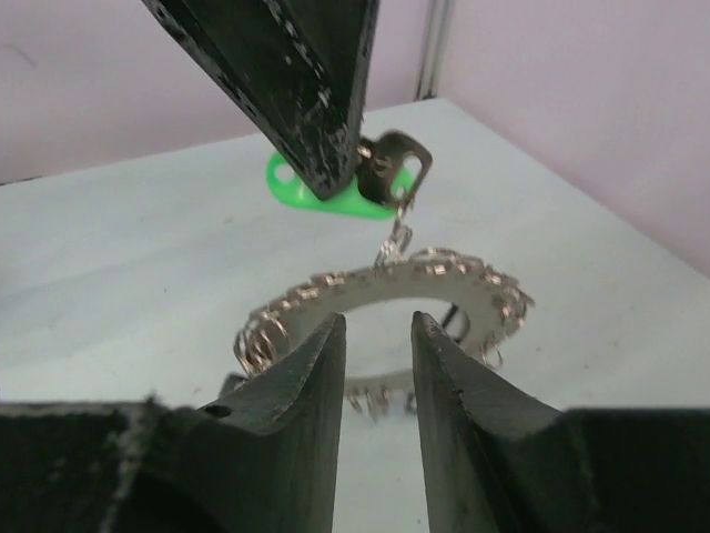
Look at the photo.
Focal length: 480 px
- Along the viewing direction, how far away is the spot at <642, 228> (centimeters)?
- About 61.4 centimeters from the camera.
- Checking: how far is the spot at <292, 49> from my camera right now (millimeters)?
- I'd say 128 millimeters.
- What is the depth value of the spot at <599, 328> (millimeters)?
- Looks like 482 millimeters.
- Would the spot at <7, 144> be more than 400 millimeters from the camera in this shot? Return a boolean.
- true
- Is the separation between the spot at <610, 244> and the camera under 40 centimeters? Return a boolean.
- false
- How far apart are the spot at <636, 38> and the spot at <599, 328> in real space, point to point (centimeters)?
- Close to 35.4 centimeters.
